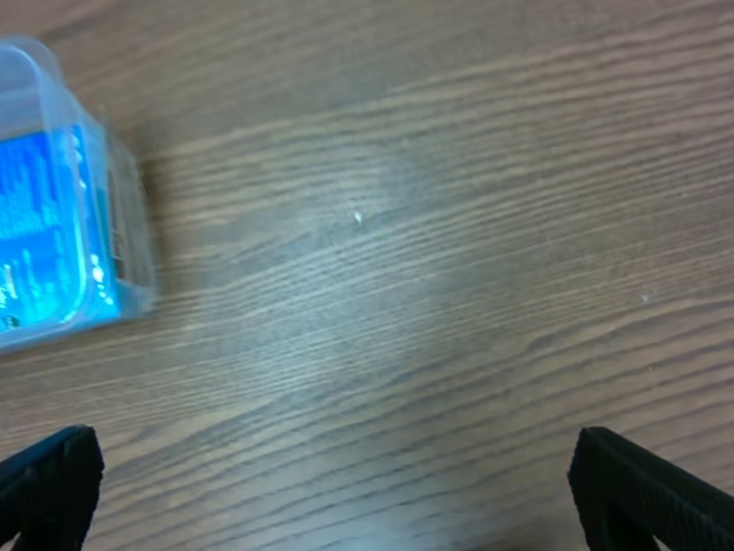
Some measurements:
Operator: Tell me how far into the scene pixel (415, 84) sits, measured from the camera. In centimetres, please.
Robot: about 30.7 centimetres
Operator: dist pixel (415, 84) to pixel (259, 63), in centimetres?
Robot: about 9.9 centimetres
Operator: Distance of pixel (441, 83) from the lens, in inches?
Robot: about 12.1 inches
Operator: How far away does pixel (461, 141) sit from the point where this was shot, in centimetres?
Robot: about 30.4 centimetres
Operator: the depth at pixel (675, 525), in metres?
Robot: about 0.070 metres
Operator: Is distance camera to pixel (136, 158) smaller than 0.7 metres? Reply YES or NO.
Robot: YES
